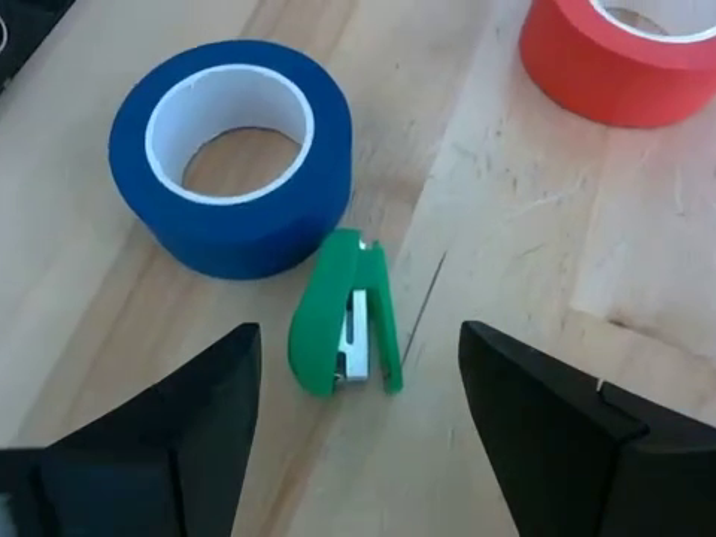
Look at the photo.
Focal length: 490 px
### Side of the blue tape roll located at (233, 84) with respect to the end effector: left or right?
Left

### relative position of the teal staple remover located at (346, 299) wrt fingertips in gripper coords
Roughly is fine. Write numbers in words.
Left: one centimetre / up: one centimetre / forward: one centimetre

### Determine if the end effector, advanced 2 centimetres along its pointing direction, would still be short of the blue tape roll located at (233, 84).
Yep

